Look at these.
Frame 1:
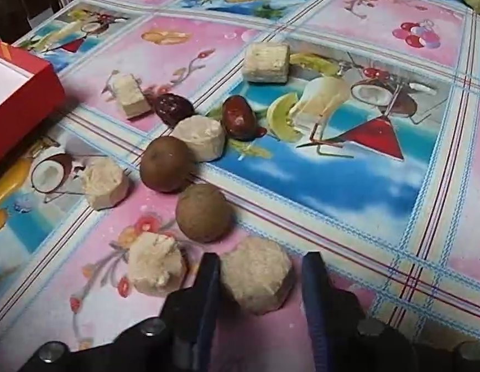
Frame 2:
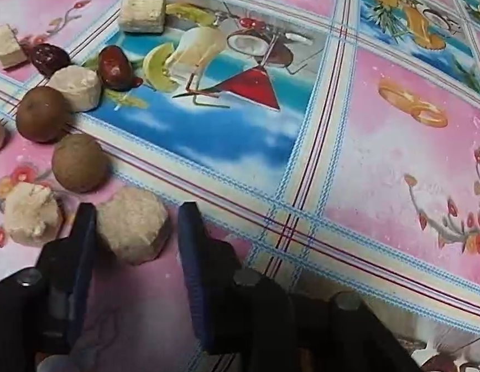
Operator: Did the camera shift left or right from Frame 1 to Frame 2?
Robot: right
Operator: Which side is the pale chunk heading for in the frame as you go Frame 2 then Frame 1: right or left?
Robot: right
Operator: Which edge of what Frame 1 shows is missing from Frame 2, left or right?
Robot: left
